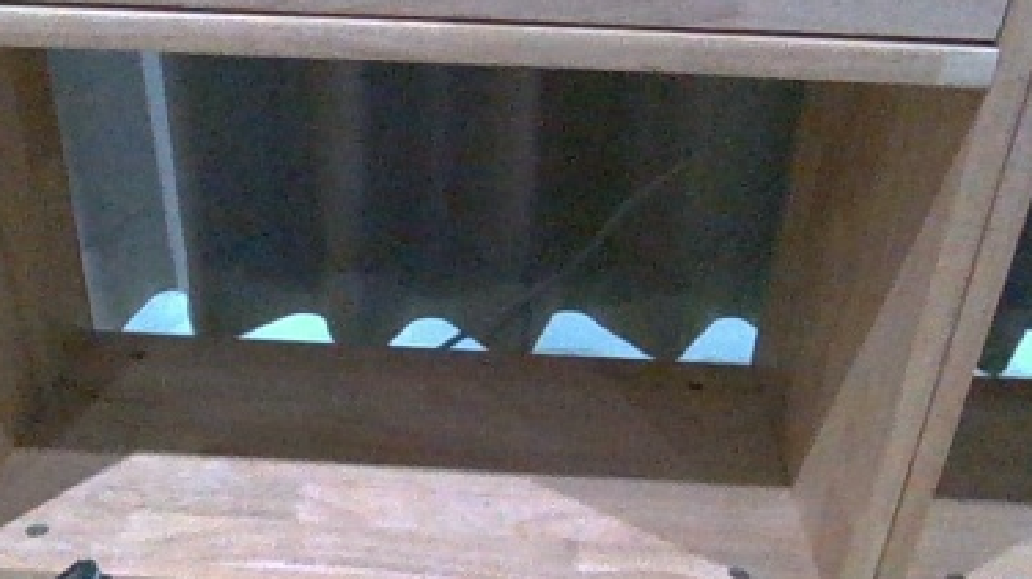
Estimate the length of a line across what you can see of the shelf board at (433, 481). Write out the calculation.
True size ≈ 53.9 cm
Opposite edges: (12, 457), (791, 503)
Size in pixels = √((791 − 12)² + (503 − 457)²) = 780 px
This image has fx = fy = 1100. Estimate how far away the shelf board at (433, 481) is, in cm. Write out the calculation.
Depth = focal length × true size / size in pixels = 1100 × 53.9 / 780 = 76.0 cm
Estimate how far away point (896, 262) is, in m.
0.57
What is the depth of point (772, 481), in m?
0.77
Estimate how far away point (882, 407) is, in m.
0.59
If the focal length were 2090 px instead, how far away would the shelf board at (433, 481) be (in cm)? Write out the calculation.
Depth = focal length × true size / size in pixels = 2090 × 53.9 / 780 = 144.4 cm
